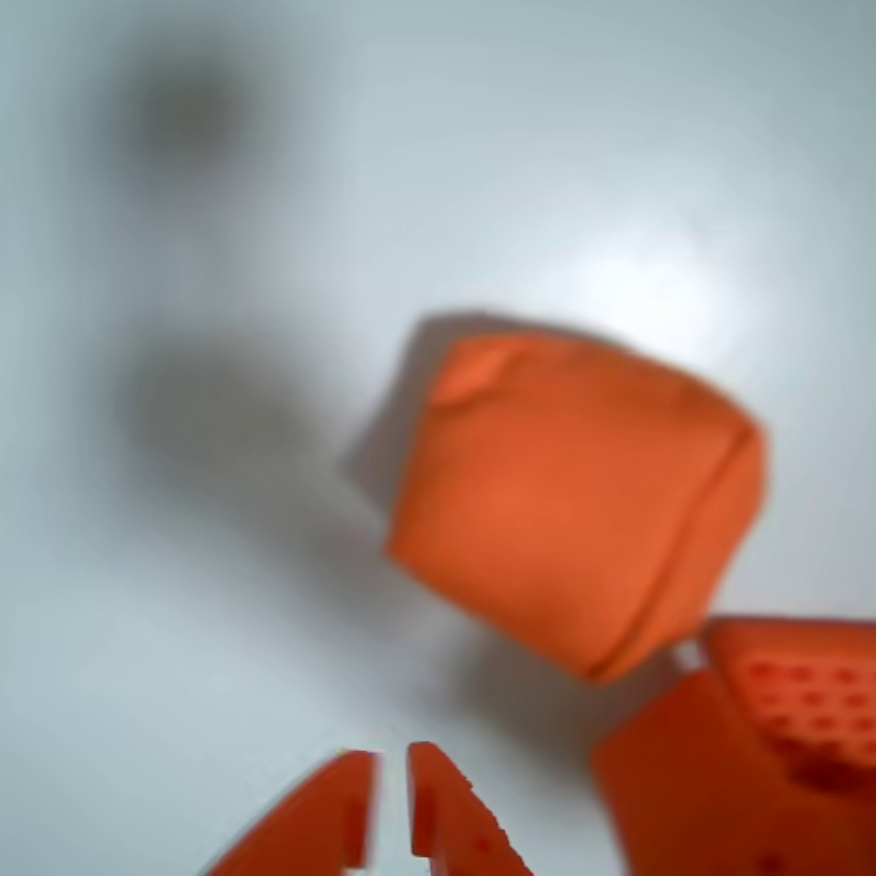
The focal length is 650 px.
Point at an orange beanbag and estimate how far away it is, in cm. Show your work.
Position in the image: (581, 496)
Edges: (501, 629), (640, 358)
Size in the image = √((640 − 501)² + (629 − 358)²) = 305 px
Physical size ≈ 6.6 cm
Depth = focal length × physical size ÷ size in the image = 650 × 6.6 ÷ 305 = 14.1 cm
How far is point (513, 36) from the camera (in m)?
0.15
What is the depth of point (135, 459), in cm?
20.3
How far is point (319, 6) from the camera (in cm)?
15.4
